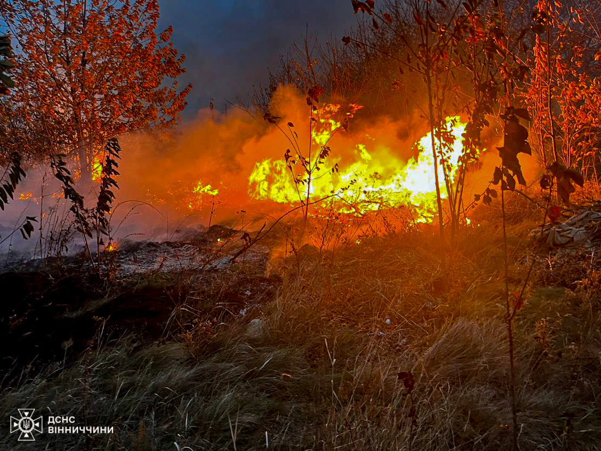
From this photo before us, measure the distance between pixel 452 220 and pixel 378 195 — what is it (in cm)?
313

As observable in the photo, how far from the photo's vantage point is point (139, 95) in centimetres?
797

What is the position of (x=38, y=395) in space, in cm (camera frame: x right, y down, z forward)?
(-120, 78, 195)

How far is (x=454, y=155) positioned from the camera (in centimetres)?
654

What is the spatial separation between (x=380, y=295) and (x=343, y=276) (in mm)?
588

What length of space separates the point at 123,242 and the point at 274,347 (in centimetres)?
433

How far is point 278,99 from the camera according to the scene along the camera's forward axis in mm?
10141

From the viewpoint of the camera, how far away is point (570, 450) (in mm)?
1697

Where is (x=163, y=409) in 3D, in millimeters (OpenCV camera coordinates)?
(-620, 833, 1931)

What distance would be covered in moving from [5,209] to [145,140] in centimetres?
421

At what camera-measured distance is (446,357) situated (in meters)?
2.33

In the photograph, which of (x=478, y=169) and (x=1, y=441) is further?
(x=478, y=169)

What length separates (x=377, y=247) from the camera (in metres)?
4.52

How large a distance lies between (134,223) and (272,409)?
19.2ft

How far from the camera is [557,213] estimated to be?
5.37 feet

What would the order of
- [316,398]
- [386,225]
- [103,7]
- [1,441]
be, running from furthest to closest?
[103,7], [386,225], [316,398], [1,441]

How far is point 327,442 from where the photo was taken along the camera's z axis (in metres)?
1.66

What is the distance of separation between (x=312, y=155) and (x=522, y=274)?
607cm

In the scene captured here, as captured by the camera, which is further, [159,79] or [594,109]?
[159,79]

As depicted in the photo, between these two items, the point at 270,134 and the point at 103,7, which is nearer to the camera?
the point at 103,7

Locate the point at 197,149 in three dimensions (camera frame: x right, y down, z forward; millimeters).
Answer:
(-2389, -1765, 9906)

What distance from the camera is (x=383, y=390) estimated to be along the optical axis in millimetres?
2000

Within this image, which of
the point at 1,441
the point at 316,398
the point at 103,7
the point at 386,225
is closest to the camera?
the point at 1,441
